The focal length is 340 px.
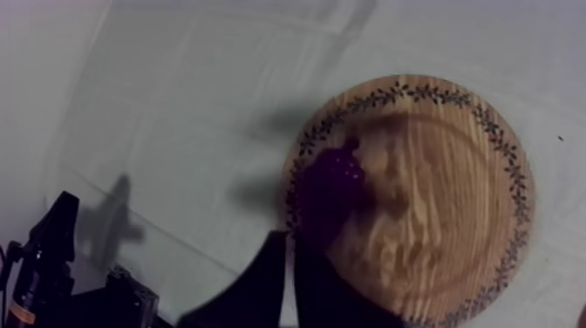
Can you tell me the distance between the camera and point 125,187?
483 mm

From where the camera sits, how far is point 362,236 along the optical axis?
388mm

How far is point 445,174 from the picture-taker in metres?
0.370

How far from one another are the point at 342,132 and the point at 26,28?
0.570m

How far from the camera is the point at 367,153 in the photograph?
0.396m

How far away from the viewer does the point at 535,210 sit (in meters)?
0.338

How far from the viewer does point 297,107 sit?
424 millimetres

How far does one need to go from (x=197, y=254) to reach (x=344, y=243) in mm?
202

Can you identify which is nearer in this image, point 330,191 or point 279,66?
point 330,191

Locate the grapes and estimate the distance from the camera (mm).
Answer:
[330,187], 363 mm

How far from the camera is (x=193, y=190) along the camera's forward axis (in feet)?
1.477

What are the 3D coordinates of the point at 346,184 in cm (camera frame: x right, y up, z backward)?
(4.7, -2.0, -36.0)

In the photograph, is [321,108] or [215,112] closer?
[321,108]

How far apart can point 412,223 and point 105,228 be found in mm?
468

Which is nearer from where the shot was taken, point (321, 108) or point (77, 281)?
point (321, 108)

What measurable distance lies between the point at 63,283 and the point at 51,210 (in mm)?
83

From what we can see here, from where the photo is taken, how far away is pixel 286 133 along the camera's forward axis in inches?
16.73

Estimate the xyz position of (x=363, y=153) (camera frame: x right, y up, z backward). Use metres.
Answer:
(0.071, 0.015, -0.397)
